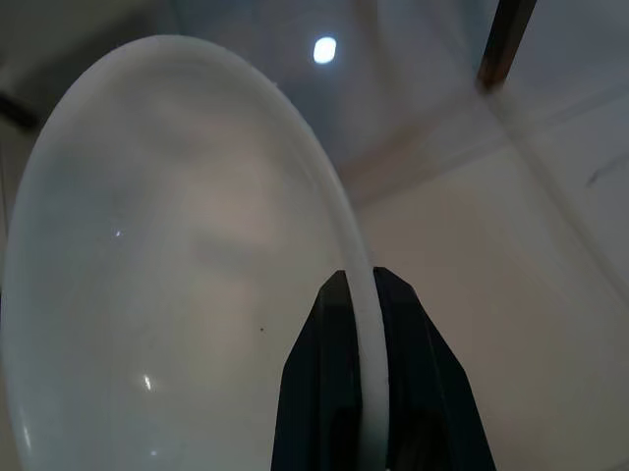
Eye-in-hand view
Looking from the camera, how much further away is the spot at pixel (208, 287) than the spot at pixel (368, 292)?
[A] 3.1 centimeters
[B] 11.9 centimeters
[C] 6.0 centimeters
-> C
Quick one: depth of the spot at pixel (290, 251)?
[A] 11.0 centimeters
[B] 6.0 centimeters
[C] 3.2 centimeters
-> A
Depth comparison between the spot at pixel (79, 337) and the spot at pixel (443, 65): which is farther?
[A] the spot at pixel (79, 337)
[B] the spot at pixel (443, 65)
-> B
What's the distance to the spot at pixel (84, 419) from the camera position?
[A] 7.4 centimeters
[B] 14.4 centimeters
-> B
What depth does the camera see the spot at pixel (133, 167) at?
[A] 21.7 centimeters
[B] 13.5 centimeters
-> B
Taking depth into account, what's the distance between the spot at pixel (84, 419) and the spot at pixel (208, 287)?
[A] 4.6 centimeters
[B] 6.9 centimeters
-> B
